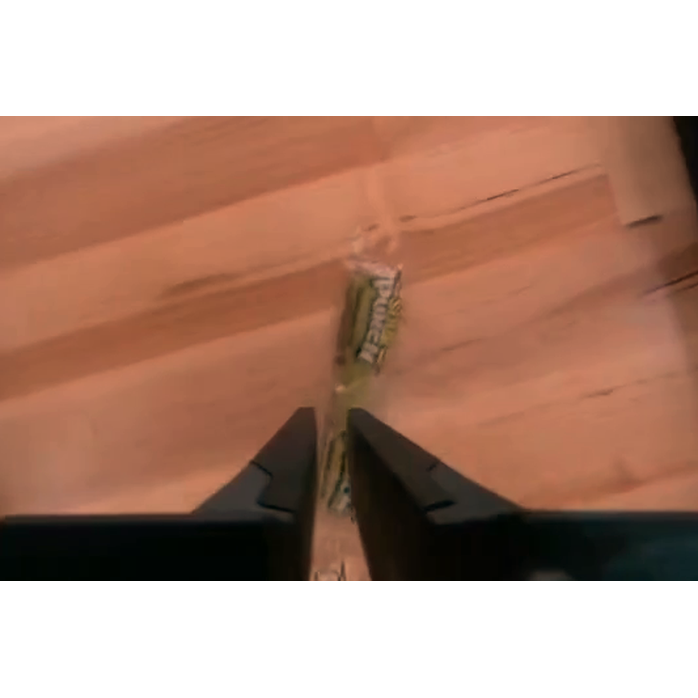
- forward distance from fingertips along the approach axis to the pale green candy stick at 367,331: 5 cm.
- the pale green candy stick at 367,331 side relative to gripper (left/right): Right.
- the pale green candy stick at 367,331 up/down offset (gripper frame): Up 1 cm.
